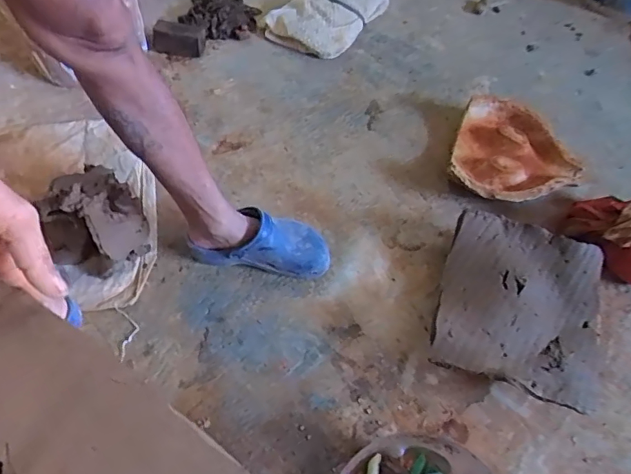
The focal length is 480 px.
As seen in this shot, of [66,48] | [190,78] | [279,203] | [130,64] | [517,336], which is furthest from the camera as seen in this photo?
[190,78]

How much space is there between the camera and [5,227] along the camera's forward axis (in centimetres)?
32.3

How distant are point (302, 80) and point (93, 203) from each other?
55.2 centimetres

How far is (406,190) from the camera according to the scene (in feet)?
3.17

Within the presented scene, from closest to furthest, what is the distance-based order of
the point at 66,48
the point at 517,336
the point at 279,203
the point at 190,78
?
the point at 66,48 < the point at 517,336 < the point at 279,203 < the point at 190,78

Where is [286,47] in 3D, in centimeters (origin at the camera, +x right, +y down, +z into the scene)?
(-7.2, -46.2, 116.1)

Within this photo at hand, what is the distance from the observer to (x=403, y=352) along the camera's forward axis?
804 millimetres

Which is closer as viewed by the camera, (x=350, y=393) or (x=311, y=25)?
(x=350, y=393)

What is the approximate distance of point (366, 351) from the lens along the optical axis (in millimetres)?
798

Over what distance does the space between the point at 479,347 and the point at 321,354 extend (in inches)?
9.88

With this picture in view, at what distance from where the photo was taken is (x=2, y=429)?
0.31 meters

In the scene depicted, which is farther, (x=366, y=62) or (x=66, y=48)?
(x=366, y=62)

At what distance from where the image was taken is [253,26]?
1217mm

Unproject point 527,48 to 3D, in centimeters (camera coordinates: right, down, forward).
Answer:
(52.8, -47.0, 118.5)

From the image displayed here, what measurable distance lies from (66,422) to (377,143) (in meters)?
0.88

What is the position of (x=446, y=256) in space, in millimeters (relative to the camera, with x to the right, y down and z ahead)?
(240, 36, 875)

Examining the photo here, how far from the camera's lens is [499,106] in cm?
102.3

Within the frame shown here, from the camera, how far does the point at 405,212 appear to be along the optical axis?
942 mm

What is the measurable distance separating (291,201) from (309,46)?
430 millimetres

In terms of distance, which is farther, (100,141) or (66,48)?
(100,141)

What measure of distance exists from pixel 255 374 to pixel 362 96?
0.68 meters

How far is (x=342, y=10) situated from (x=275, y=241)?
71.1cm

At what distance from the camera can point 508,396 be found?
2.493 ft
